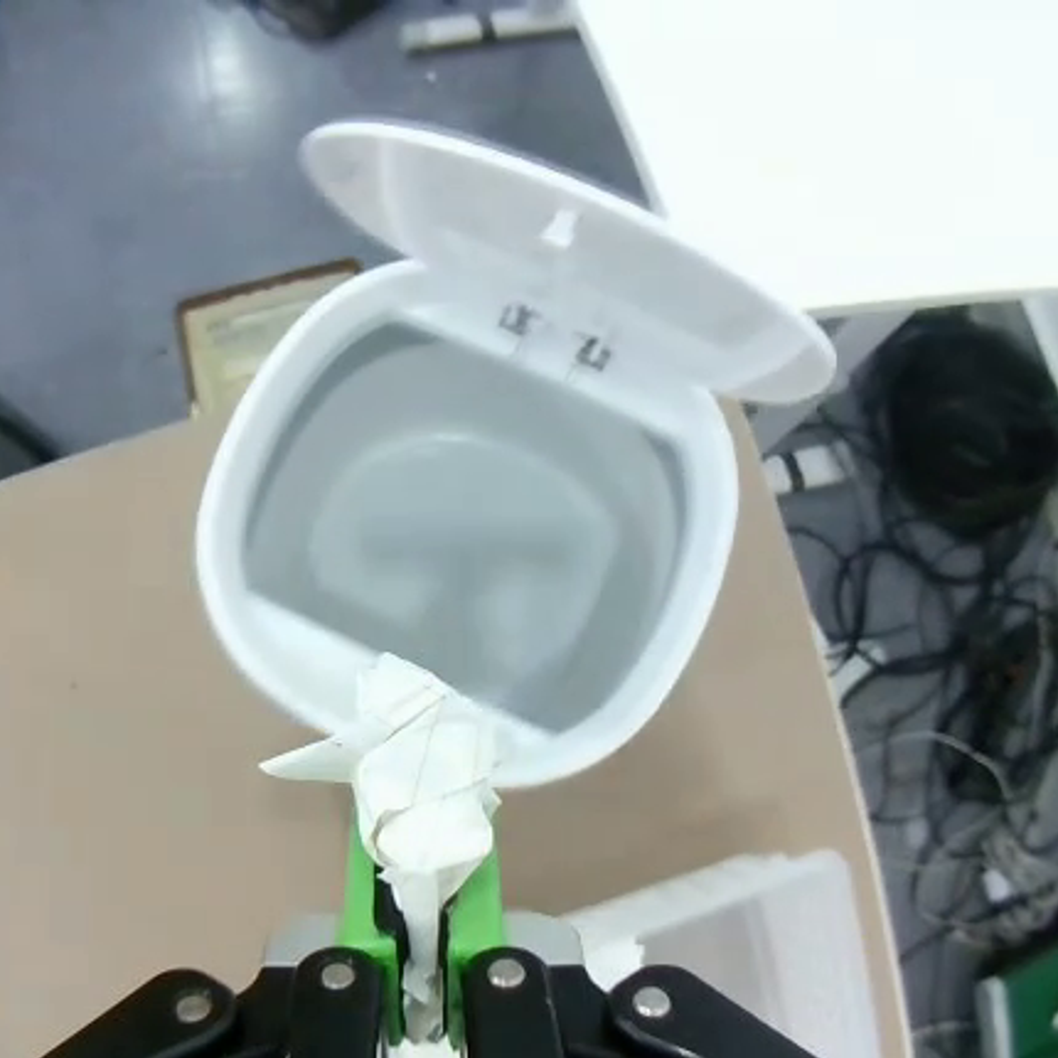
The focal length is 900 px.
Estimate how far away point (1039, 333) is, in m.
1.201
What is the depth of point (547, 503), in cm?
33.4
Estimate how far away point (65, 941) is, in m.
0.336
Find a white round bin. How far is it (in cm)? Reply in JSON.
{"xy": [473, 478], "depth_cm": 33.0}
